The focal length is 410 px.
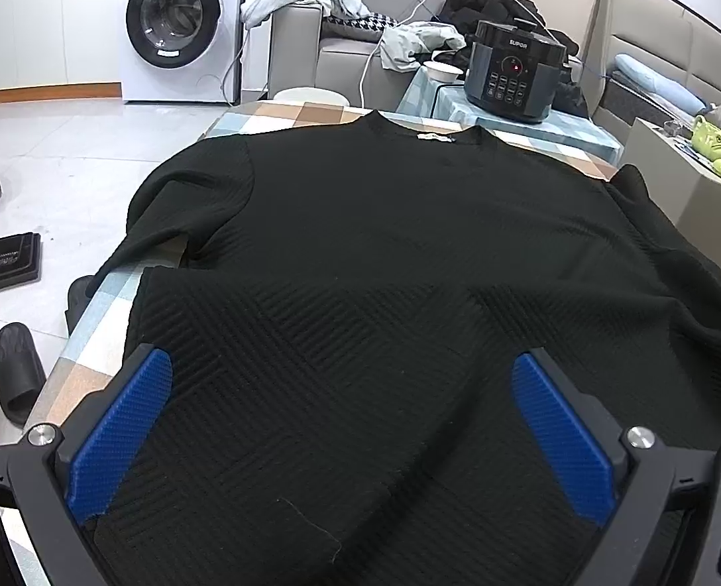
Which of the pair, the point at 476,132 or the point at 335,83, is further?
the point at 335,83

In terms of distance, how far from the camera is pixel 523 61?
3.127ft

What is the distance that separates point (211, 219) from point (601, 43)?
2.766 m

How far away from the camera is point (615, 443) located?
0.073m

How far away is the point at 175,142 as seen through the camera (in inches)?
59.55

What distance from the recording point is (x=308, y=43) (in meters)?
1.416

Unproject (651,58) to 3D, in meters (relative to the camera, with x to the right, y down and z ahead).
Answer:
(2.069, -1.504, 1.936)

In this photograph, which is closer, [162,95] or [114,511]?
[114,511]

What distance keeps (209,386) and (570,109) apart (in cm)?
164.1

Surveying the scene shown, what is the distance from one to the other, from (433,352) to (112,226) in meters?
1.158

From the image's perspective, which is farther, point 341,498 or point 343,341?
point 343,341

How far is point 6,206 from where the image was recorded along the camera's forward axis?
3.394 ft

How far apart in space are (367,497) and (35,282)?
1.103m

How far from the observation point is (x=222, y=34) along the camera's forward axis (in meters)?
1.501

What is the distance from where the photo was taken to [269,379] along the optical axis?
0.247m

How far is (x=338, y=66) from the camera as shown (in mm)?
1461

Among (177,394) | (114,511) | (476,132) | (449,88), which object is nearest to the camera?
(114,511)

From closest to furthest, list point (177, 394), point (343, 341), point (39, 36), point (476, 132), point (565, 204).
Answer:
point (177, 394) → point (343, 341) → point (565, 204) → point (476, 132) → point (39, 36)

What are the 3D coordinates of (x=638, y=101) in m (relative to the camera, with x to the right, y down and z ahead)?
(1.633, -1.016, 1.761)

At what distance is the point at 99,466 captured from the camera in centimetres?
7.1

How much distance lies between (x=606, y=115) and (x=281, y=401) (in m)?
2.610

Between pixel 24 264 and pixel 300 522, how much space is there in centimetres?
110.4

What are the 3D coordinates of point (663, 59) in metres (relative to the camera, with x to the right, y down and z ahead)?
(2.222, -1.530, 1.954)
